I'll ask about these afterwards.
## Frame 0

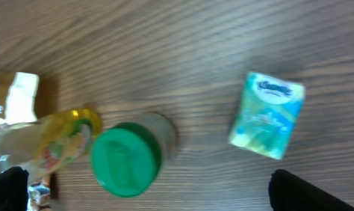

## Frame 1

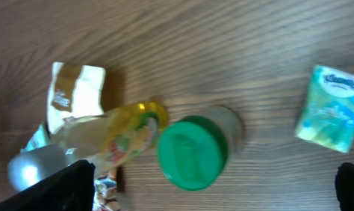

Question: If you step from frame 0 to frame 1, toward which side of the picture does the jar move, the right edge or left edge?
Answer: Right edge.

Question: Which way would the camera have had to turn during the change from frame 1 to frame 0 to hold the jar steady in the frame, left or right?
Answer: Left.

